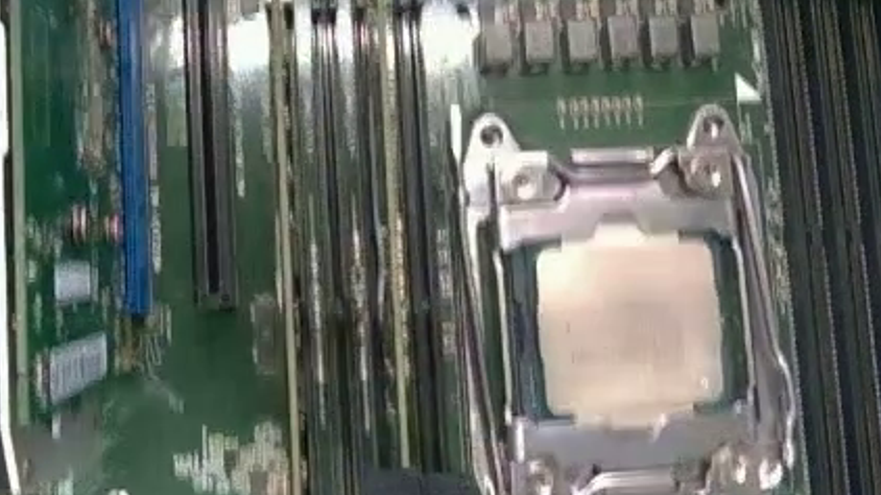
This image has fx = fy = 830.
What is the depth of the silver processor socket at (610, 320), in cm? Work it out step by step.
Physical size ~ 7.5 cm
Edge pixels: (464, 328), (772, 313)
Size in pixels = sqrt((772 - 464)**2 + (328 - 313)**2) = 308 px
Distance from the camera = focal length * physical size / size in pixels = 830 * 7.5 / 308 = 20.2 cm
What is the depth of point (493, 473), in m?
0.193
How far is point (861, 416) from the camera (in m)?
0.197
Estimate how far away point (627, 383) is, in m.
0.192
